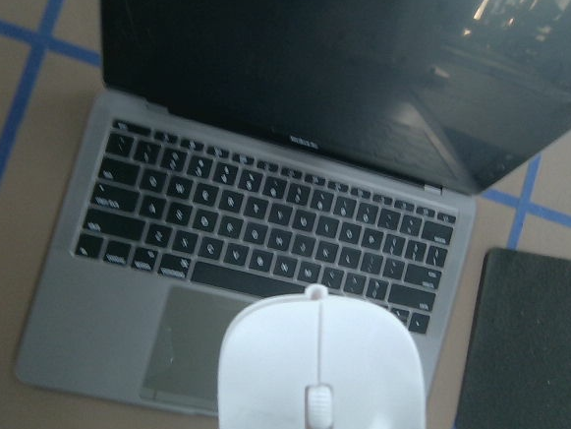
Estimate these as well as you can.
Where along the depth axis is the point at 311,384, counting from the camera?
approx. 0.132 m
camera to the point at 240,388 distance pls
approx. 0.132 m
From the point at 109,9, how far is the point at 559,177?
approx. 0.383 m
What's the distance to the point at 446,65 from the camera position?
approx. 0.268 m
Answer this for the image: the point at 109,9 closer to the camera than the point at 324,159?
yes
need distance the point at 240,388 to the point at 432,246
approx. 0.275 m
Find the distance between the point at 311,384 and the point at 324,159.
approx. 0.241 m
